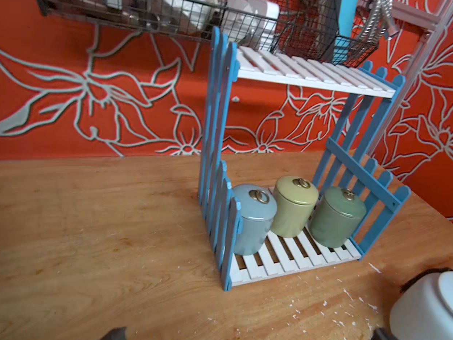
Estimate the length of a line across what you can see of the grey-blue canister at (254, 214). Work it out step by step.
Real size ≈ 10.6 cm
Edge pixels: (254, 185), (255, 252)
Size in the image = √((255 - 254)² + (252 - 185)²) = 67 px
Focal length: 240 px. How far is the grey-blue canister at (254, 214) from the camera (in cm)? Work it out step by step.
Depth = focal length × real size / size in the image = 240 × 10.6 / 67 = 38.0 cm
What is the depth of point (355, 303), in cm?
41.4
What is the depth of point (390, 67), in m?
0.784
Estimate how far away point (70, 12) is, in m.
0.313
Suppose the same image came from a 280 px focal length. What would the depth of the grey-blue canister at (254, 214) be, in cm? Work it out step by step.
Depth = focal length × real size / size in the image = 280 × 10.6 / 67 = 44.3 cm
